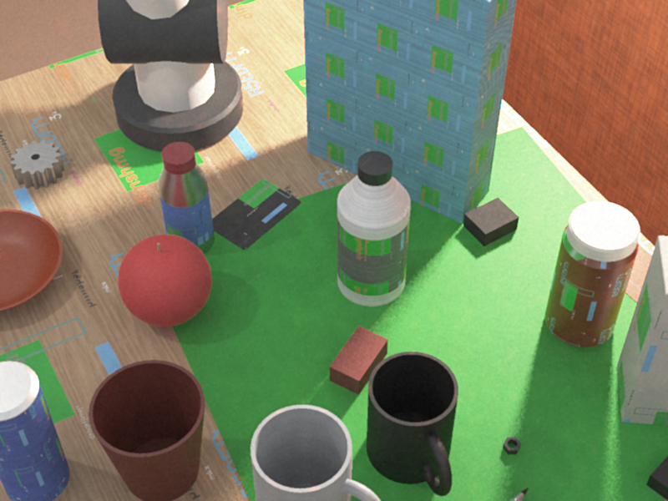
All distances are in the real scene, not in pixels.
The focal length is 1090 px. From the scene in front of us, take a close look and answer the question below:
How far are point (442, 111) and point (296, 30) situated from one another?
0.36m

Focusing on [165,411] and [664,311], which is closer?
[664,311]

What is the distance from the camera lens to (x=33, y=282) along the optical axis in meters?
1.04

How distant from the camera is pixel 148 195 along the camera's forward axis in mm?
1120

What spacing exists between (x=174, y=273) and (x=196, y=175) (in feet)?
0.33

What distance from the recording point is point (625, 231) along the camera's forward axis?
902mm

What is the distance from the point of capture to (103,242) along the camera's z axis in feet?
3.53

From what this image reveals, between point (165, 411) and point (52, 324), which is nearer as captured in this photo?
point (165, 411)

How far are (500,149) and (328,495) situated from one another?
512mm

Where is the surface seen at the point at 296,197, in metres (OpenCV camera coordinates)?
(-0.038, -0.054, 1.118)

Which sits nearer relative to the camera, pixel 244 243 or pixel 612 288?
pixel 612 288

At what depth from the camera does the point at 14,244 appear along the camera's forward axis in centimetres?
106.9

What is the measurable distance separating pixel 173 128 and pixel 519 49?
62.7 centimetres

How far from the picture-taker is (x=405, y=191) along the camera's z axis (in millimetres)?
963

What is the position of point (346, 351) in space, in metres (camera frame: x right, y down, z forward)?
(0.011, 0.088, 0.960)

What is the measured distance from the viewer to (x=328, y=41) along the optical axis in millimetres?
1033

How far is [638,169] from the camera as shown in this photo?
4.661 ft
